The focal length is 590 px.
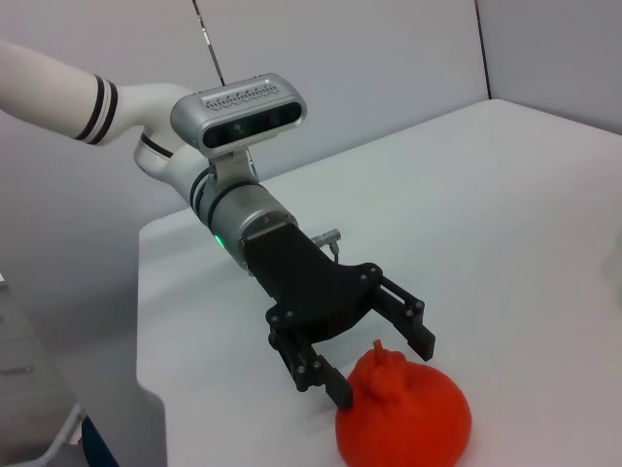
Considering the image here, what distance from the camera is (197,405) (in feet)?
1.569

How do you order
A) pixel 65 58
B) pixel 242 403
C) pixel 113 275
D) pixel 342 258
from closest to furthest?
pixel 242 403
pixel 342 258
pixel 65 58
pixel 113 275

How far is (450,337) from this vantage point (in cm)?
46.6

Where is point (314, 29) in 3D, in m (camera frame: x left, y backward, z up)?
(0.004, -0.841, 0.292)

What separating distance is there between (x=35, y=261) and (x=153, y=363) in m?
0.410

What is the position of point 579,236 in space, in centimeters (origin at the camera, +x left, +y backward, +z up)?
(-23.9, -54.1, -0.2)

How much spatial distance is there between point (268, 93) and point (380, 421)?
24.5cm

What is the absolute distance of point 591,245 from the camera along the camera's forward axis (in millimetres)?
523

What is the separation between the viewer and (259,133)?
441mm

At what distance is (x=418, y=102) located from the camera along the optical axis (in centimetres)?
92.6

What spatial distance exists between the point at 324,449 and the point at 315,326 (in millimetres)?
87

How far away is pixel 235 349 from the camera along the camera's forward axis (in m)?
0.531

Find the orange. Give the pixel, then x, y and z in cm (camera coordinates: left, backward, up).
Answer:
[413,419], at (-5.7, -34.9, -10.9)

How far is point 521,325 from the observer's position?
17.95 inches

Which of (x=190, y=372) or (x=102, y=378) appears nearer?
(x=190, y=372)

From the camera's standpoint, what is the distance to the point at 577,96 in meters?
0.764

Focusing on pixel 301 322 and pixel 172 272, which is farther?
pixel 172 272

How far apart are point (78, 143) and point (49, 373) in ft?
2.837
